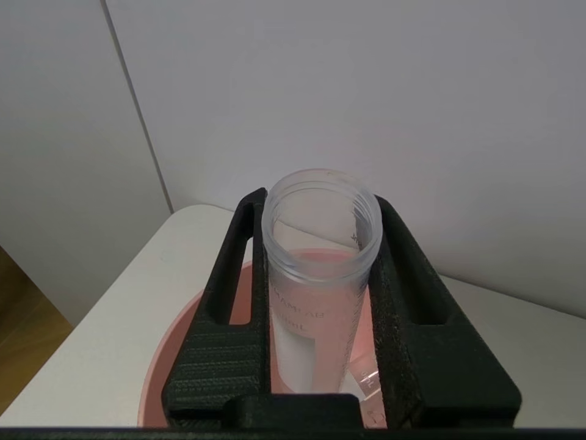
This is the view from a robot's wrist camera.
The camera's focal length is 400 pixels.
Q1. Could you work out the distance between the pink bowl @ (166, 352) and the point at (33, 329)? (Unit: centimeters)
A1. 124.7 cm.

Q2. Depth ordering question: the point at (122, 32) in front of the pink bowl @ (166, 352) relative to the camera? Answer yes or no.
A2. No.

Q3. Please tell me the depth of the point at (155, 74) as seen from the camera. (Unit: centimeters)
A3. 25.5 cm.

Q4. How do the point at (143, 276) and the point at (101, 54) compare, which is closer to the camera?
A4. The point at (101, 54).

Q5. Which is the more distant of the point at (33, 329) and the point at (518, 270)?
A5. The point at (33, 329).

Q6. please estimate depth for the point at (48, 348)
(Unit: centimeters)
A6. 111.3 cm.

